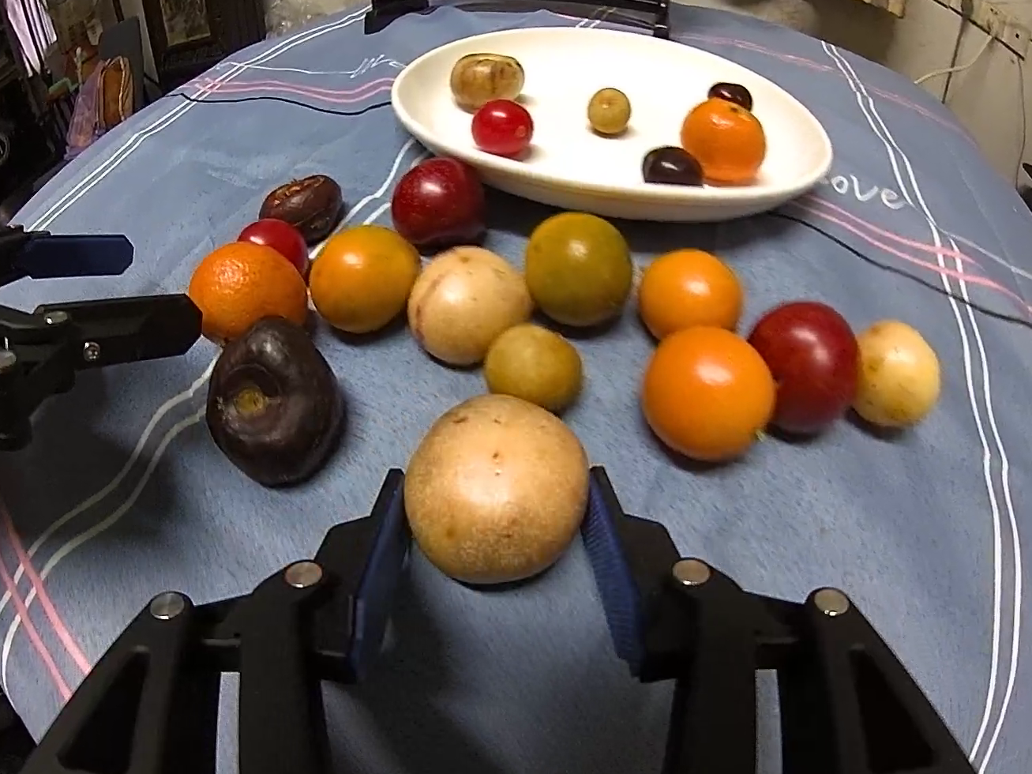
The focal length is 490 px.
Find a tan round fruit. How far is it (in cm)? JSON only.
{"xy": [499, 471], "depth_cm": 9.9}
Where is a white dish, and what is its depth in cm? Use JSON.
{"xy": [569, 154], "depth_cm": 23.8}
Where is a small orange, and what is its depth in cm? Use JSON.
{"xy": [705, 386], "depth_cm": 12.0}
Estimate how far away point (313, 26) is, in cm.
48.5
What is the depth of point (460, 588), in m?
0.115
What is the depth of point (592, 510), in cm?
10.4
